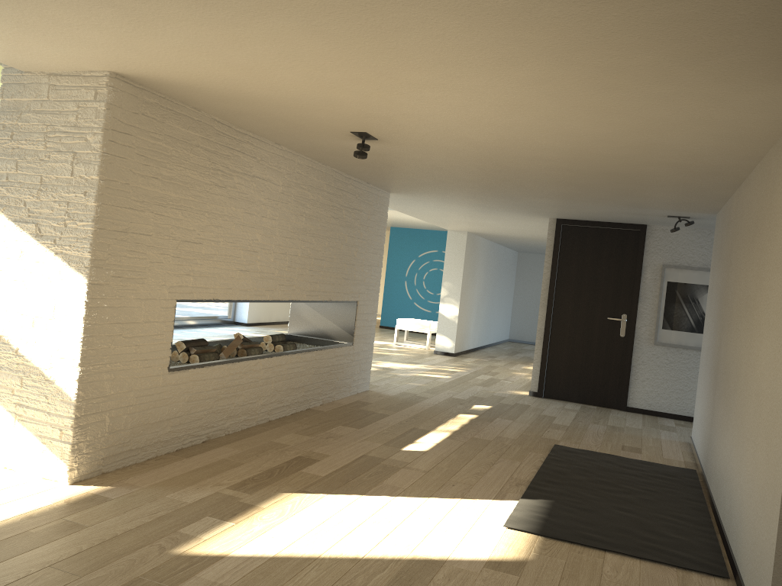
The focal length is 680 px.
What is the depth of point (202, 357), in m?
4.535
